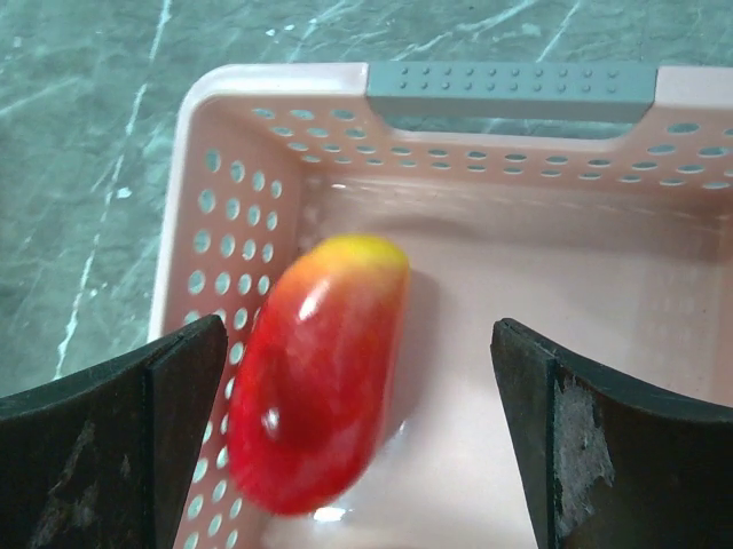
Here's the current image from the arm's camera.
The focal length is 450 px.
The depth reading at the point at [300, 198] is 220 mm.
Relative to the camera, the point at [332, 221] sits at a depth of 223 mm.
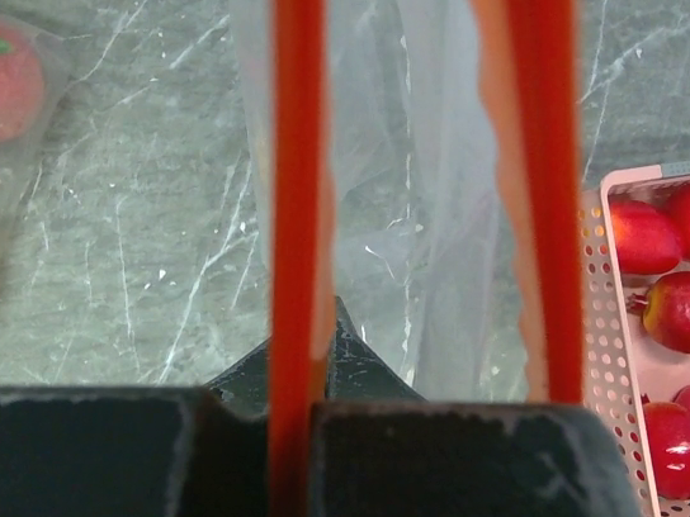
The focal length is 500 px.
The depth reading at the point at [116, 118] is 351 mm.
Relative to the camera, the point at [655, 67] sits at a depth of 507 mm.
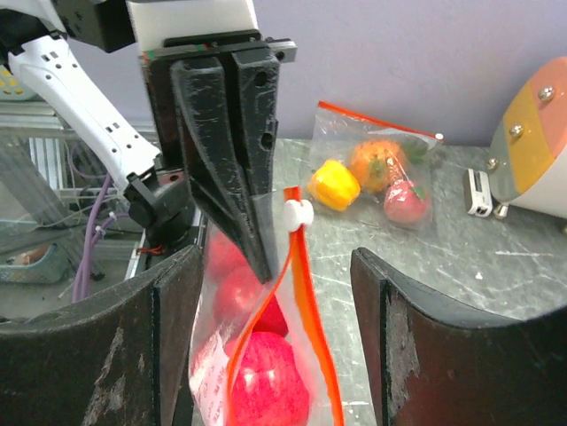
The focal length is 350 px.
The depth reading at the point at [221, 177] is 183 mm.
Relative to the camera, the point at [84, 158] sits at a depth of 1030 mm.
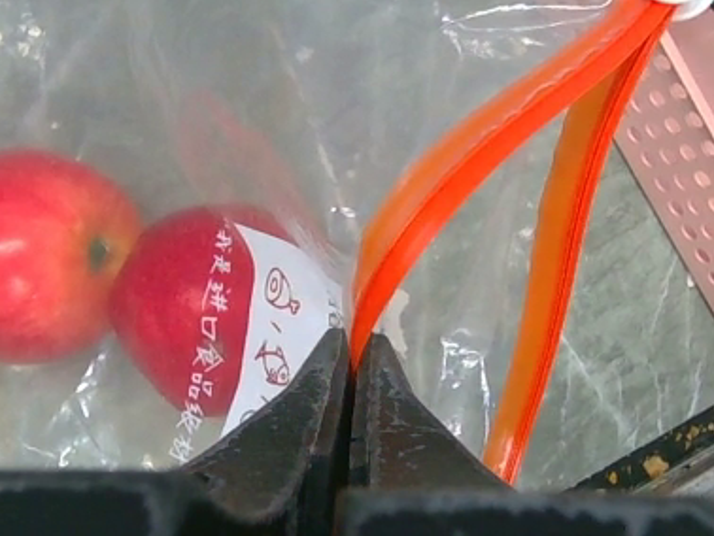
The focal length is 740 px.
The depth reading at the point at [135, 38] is 327 mm.
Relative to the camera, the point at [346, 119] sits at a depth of 352 mm.
